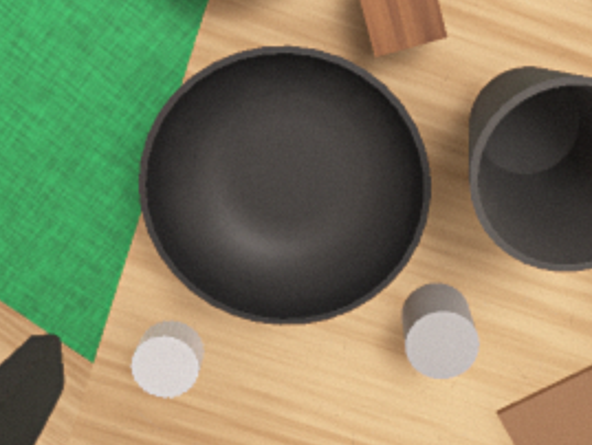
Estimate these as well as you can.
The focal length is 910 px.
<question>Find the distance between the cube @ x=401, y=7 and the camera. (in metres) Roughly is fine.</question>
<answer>0.36 metres</answer>
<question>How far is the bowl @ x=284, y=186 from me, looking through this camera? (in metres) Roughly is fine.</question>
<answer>0.41 metres</answer>
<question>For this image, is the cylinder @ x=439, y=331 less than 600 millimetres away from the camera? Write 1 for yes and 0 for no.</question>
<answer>1</answer>
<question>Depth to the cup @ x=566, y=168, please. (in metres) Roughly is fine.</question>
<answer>0.39 metres</answer>
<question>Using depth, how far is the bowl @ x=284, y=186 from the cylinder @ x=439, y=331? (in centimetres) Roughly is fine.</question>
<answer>9 centimetres</answer>
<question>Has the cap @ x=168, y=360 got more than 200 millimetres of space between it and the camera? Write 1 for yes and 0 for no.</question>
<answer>1</answer>
